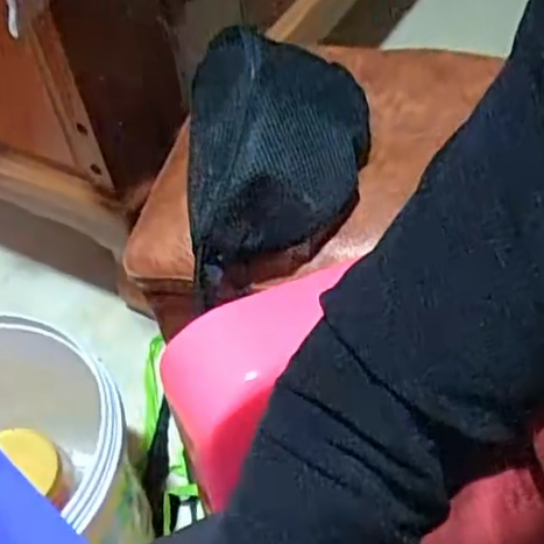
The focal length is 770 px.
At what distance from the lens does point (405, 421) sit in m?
0.25

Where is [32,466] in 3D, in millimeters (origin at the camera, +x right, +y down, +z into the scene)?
(-219, 178, 706)

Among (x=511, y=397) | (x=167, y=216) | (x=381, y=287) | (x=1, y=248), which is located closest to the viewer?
(x=511, y=397)

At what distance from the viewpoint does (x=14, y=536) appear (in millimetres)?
328

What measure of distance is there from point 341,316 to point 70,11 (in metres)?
0.50

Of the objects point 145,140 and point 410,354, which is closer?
point 410,354

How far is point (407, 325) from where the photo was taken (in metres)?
0.26

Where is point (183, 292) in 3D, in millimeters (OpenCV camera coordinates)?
(-74, 17, 641)

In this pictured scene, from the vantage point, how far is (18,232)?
975 mm

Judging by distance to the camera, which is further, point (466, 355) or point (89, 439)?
point (89, 439)

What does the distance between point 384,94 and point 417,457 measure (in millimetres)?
448

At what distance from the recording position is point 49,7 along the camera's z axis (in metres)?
0.67

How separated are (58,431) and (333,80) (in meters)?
0.46

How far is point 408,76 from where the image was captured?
2.165ft

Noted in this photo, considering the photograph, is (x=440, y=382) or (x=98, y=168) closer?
(x=440, y=382)

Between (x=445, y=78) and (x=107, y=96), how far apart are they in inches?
13.61

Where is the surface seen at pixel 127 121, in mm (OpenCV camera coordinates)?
(-157, -164, 842)

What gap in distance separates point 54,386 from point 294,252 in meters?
0.32

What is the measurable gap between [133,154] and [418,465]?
2.308 ft

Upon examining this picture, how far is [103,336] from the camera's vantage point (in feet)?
3.04

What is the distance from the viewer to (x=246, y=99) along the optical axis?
0.57 meters

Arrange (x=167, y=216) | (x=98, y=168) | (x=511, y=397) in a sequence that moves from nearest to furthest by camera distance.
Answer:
(x=511, y=397) → (x=167, y=216) → (x=98, y=168)

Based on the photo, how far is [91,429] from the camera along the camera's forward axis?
0.81 metres
